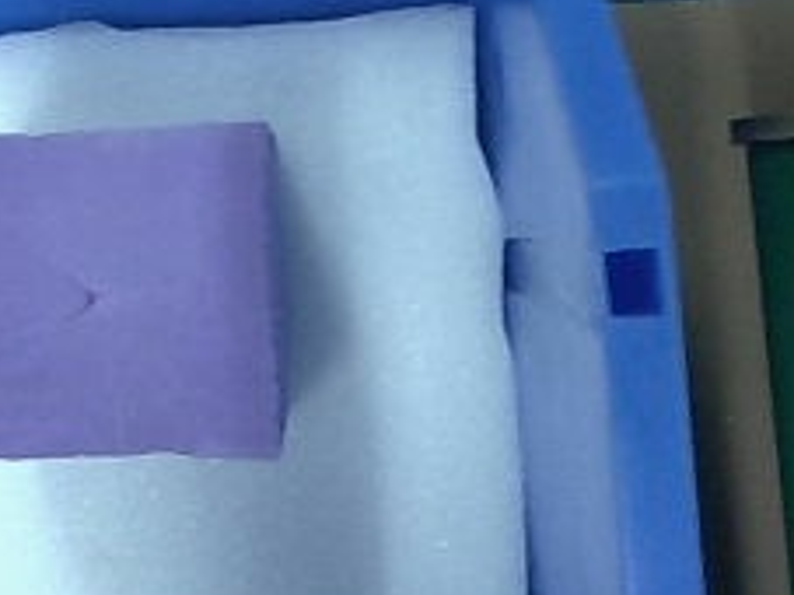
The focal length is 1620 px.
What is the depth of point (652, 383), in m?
0.243
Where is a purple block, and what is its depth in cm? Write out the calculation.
Pixel: (117, 309)
Edges: (111, 130), (118, 452)
Apparent span = sqrt((118 - 111)**2 + (452 - 130)**2) = 322 px
Real span ~ 5.8 cm
Depth = focal length * real span / apparent span = 1620 * 5.8 / 322 = 29.2 cm
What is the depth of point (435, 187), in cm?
35.3
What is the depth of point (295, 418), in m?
0.349
